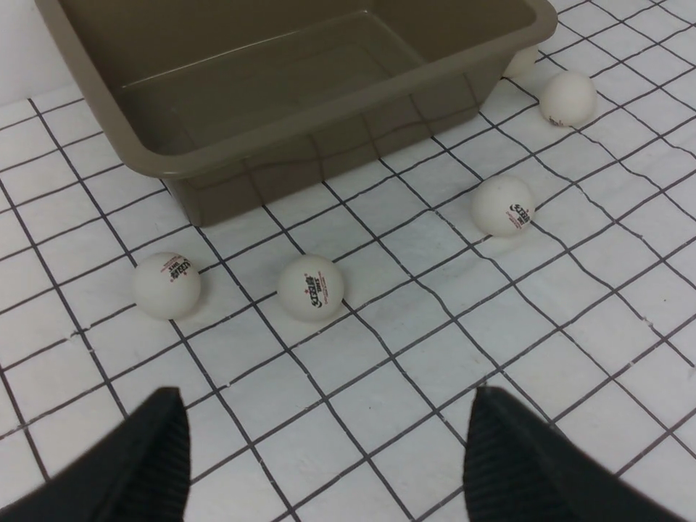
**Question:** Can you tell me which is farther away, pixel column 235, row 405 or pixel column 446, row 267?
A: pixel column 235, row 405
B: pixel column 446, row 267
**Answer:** B: pixel column 446, row 267

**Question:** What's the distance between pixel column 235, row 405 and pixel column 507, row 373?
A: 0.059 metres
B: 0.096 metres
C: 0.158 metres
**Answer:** C: 0.158 metres

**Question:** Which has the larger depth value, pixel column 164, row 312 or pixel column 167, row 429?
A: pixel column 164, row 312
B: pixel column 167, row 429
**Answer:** A: pixel column 164, row 312

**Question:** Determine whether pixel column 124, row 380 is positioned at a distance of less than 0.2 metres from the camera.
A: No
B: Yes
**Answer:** A: No

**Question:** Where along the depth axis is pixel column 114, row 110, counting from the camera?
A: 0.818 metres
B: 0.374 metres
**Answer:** B: 0.374 metres

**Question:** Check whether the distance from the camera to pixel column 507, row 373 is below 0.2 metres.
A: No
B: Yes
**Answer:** A: No

